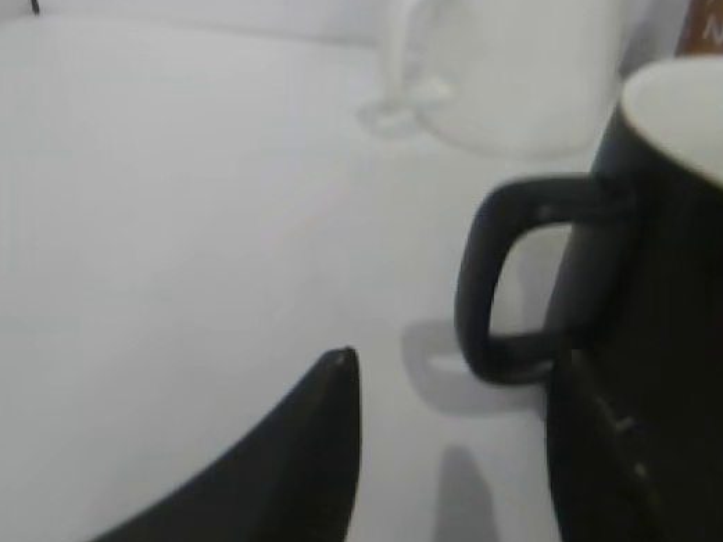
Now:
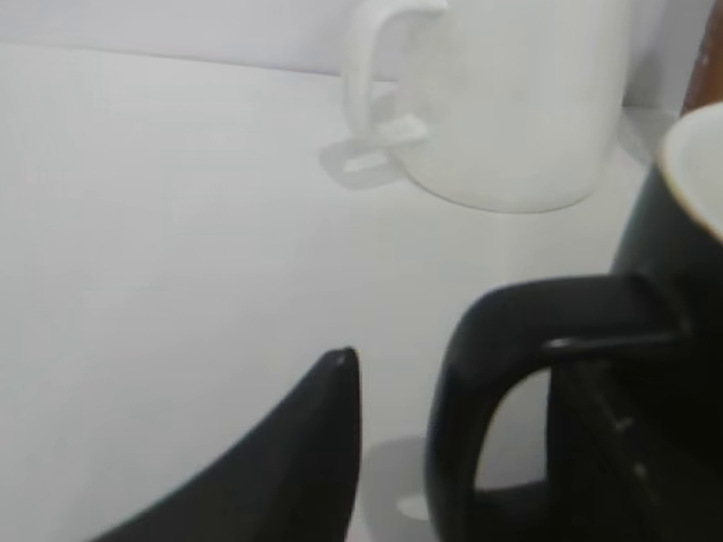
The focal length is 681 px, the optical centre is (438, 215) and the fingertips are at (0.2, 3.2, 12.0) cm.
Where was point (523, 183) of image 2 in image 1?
[529, 134]
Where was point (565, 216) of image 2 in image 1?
[565, 163]
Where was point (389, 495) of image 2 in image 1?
[423, 355]
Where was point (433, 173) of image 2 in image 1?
[453, 126]
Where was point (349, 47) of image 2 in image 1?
[386, 22]
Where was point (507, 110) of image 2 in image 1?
[515, 74]
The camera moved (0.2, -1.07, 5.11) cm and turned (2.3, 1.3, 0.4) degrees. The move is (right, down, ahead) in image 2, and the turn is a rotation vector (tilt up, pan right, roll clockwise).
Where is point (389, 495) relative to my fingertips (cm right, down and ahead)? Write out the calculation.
Match in image 1: (423, 355)
Lens distortion: small
With the camera's turn undone = (423, 355) rotated by (-2.3, -1.3, -0.4) degrees = (408, 384)
Disparity in y = 384 - 495 = -111 px
Pixels from centre = 384 - 215 = 169 px
Depth = (focal length × move down - pixels from centre × move ahead) / disparity = (681 × (-1.07) - 169 × 5.11) / (-111) = (-728.67 - 863.59) / (-111) = -1592.26 / (-111) = 14.3 cm
Right of the camera = (x - centre x) × depth / focal length = (389 - 438) × 14.3 / 681 = -1.0 cm
Down from the camera = (y - centre y) × depth / focal length = (495 - 215) × 14.3 / 681 = 5.9 cm
From the fingertips = (right, down, depth) - fingertips = (-1.0, 5.9, 14.3) - (0.2, 3.2, 12.0) = (-1.2, 2.7, 2.3) cm
Is that point where the fingertips would close? no
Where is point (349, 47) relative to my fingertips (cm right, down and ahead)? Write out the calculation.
Match in image 1: (386, 22)
Lens distortion: small
With the camera's turn undone = (386, 22) rotated by (-2.3, -1.3, -0.4) degrees = (370, 51)
Disparity in x = 370 - 349 = 21 px
Pixels from centre = 370 - 438 = -68 px
Depth = (focal length × move right - pixels from centre × move ahead) / disparity = (681 × 0.2 - (-68) × 5.11) / 21 = (136.2 - (-347.48)) / 21 = 483.68 / 21 = 23.0 cm
Right of the camera = (x - centre x) × depth / focal length = (349 - 438) × 23.0 / 681 = -3.0 cm
Down from the camera = (y - centre y) × depth / focal length = (47 - 215) × 23.0 / 681 = -5.7 cm
From the fingertips = (right, down, depth) - fingertips = (-3.0, -5.7, 23.0) - (0.2, 3.2, 12.0) = (-3.2, -8.9, 11.0) cm
Is that point where the fingertips would close? no
